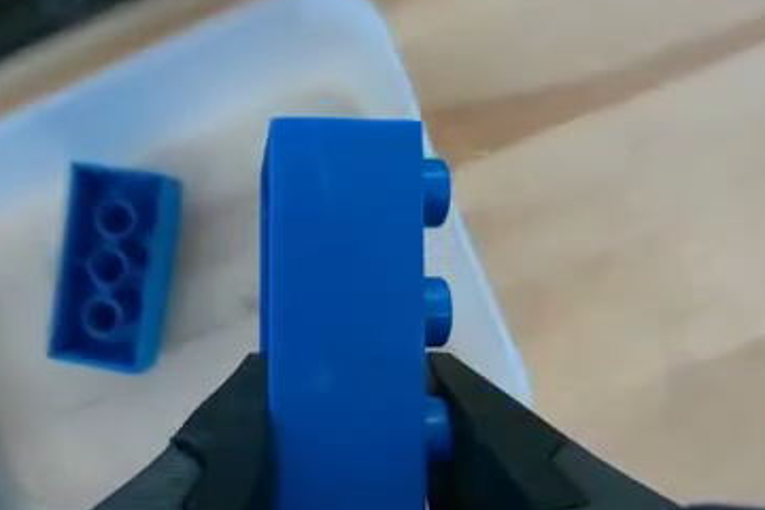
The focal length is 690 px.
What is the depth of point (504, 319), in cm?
22.9
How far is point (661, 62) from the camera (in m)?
0.22
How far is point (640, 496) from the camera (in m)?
0.07
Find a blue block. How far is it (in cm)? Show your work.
Pixel: (345, 351)
Endpoints: (268, 382), (426, 382)
Span in the image = 426 - 268 = 158 px
Physical span ~ 1.9 cm
Distance from the camera = focal length * physical span / span in the image = 690 * 1.9 / 158 = 8.3 cm
